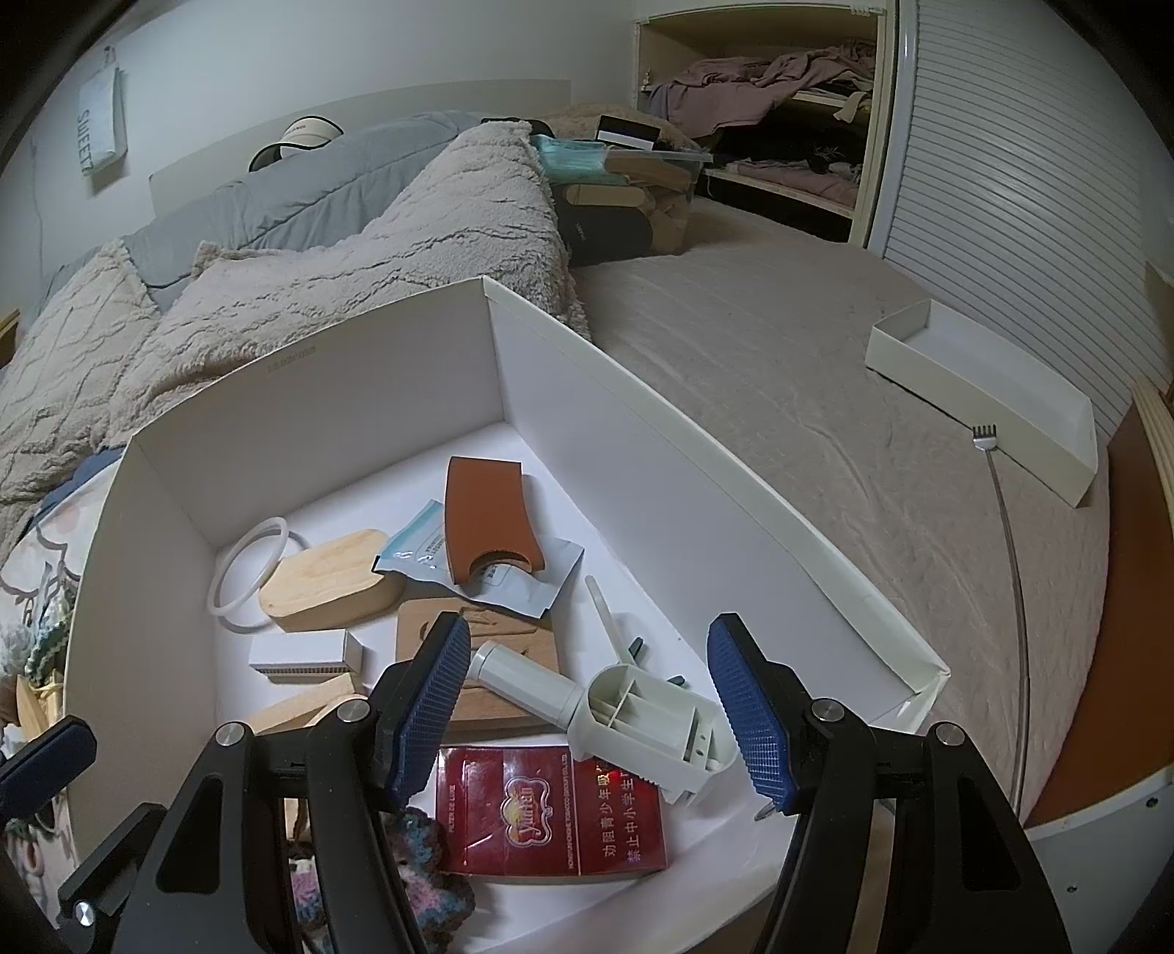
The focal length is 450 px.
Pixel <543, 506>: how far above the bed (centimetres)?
~2.0 cm.
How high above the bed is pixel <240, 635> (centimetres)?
~2.6 cm.
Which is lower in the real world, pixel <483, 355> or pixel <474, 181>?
Pixel <483, 355>.
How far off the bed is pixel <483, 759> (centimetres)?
~4.5 cm.
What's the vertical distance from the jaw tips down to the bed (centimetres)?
~10.6 cm.
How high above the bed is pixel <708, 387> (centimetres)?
~0.0 cm.
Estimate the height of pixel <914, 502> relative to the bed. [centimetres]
~0.0 cm.
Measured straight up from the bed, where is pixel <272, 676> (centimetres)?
~2.7 cm.
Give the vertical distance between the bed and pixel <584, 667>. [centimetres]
~2.4 cm.
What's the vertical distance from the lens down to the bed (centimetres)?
~22.6 cm.
